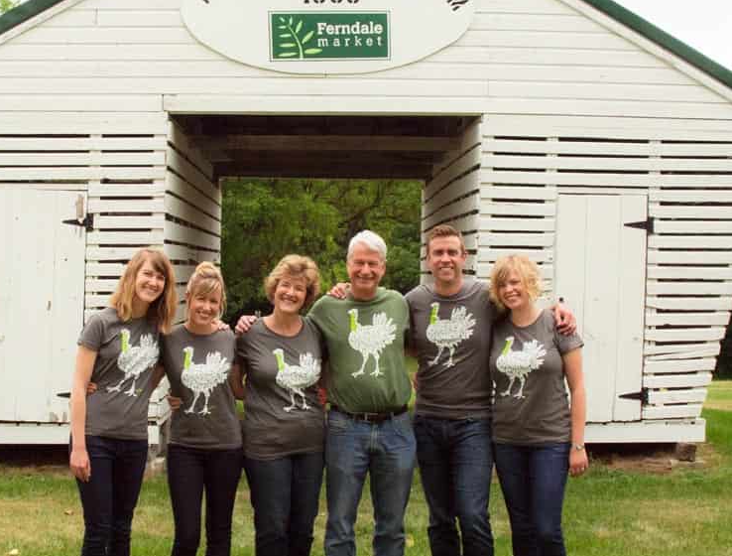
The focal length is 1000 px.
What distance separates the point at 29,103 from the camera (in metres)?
8.67

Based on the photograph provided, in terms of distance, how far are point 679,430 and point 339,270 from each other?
55.6 feet

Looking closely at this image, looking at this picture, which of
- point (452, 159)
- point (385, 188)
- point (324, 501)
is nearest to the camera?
point (324, 501)

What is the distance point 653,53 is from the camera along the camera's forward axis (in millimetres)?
9033

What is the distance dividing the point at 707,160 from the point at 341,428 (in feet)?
18.6

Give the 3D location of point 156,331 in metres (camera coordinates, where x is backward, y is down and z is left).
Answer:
(-4.82, 0.26, 1.01)

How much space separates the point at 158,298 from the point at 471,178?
5.19 metres

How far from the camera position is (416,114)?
8800 millimetres

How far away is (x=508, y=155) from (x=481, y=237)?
0.77 m

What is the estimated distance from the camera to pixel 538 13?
29.2ft

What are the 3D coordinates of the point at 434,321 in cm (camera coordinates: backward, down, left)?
(-498, 21, -34)

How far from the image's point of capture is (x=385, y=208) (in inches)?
1225

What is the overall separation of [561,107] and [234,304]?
1952 cm

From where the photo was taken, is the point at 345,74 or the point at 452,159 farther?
the point at 452,159

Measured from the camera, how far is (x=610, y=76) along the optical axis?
29.6 feet

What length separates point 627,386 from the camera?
9.24 m

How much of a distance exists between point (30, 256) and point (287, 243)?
547 inches

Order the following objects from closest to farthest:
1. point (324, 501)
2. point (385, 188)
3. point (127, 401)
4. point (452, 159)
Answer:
point (127, 401) → point (324, 501) → point (452, 159) → point (385, 188)

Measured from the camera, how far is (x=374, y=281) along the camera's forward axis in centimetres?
488

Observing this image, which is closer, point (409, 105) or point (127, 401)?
point (127, 401)

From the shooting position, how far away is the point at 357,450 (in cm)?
494

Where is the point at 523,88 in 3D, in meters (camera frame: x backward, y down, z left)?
(-8.94, -1.68, -1.40)

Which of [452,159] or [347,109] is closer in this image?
[347,109]
